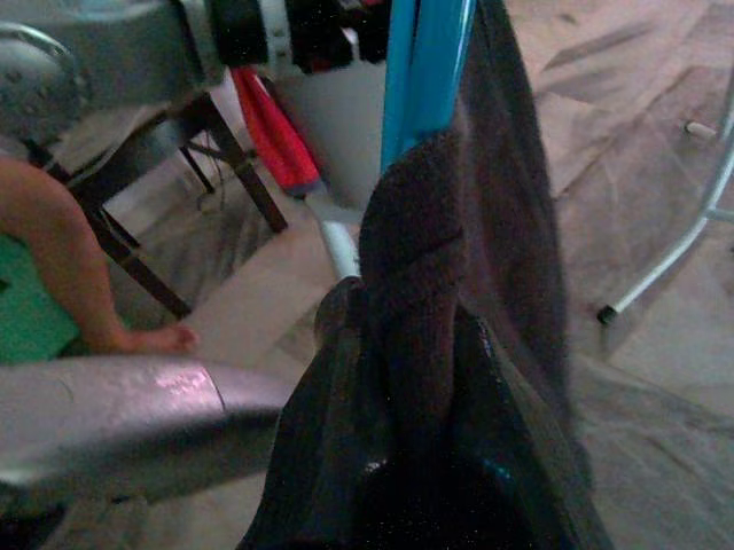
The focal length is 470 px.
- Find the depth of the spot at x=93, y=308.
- 1.001 meters
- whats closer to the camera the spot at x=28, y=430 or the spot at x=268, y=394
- the spot at x=28, y=430
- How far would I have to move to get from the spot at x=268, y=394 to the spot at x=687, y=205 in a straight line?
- 0.977 meters
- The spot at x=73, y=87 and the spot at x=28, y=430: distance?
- 0.182 meters
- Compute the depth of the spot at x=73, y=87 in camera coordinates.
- 0.215 meters
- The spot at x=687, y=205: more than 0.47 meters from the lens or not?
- yes
